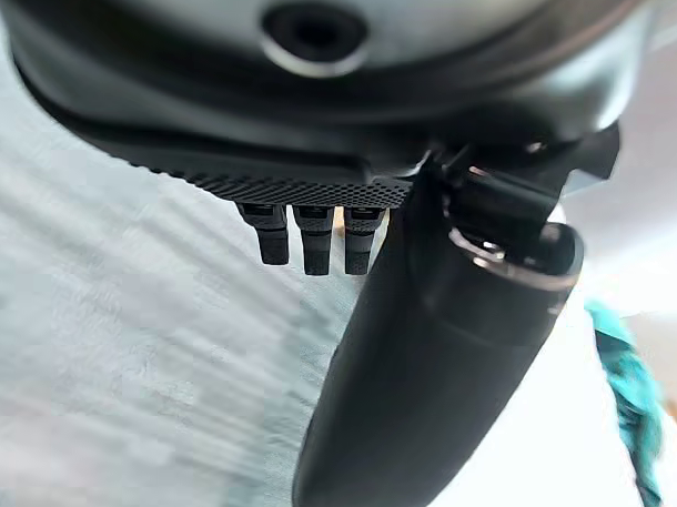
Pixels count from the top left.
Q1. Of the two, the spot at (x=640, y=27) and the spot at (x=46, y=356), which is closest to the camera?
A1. That's the spot at (x=640, y=27).

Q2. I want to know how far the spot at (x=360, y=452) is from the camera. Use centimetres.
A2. About 7.9 centimeters.

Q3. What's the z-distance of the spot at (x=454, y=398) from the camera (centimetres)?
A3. It's 6.6 centimeters away.

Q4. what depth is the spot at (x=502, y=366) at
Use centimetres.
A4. 6.2 centimeters, roughly.

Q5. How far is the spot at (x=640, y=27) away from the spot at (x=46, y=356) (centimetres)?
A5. Around 68.5 centimeters, point to point.

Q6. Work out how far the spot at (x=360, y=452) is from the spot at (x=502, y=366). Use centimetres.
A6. The distance is about 4.0 centimeters.

